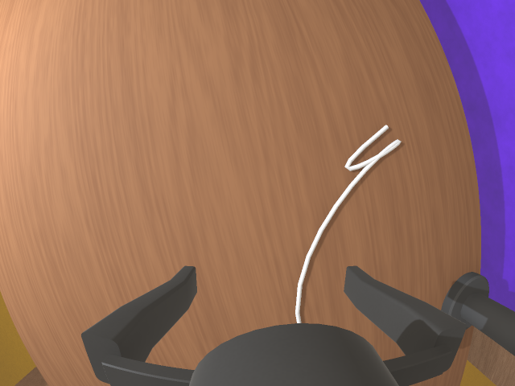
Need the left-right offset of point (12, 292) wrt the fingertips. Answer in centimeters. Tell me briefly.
Estimate: 41.6 cm to the left.
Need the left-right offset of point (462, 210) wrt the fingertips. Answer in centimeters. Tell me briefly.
Estimate: 25.7 cm to the right.
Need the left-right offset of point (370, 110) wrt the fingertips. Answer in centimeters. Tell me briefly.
Estimate: 11.4 cm to the right.
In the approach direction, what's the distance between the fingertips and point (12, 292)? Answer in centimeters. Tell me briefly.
10.6 cm or so.
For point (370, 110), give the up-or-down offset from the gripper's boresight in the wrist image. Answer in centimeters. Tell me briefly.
A correction of 13.5 cm up.
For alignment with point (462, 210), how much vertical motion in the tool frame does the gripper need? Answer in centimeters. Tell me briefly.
Go 2.3 cm up.
